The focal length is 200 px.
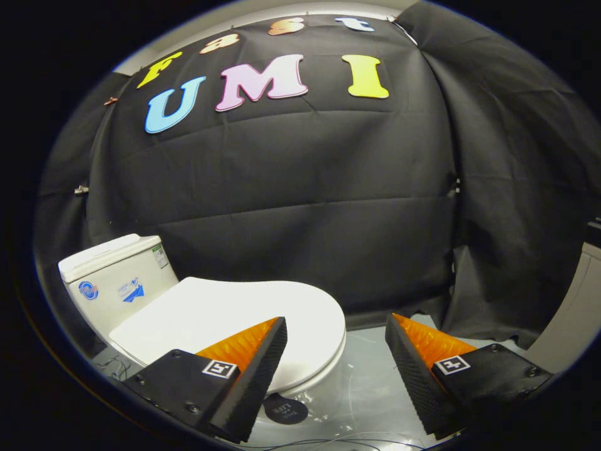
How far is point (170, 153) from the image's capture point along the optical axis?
68.3 cm

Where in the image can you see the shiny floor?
(362, 389)

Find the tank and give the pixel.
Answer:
[112, 276]

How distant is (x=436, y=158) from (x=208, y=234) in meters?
0.962

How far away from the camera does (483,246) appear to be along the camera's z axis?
0.576m

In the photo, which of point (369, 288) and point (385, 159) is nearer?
point (385, 159)

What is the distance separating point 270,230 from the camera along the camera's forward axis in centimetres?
72.9

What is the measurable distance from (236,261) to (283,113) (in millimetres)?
655

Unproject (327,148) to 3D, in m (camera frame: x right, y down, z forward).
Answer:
(0.083, -0.308, 0.668)

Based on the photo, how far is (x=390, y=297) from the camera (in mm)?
771

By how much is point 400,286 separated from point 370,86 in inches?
38.38

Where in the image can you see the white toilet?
(307, 369)

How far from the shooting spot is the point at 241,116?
2.142 feet

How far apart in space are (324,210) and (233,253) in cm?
38.5

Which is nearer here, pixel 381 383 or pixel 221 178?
pixel 381 383

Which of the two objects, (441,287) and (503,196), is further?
(441,287)

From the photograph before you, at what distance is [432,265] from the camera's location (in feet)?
2.426

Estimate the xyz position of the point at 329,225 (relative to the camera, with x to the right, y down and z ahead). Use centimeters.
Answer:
(10.2, -0.2, 71.7)

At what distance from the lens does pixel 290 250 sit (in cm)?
74.1

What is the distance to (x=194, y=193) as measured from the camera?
0.712m
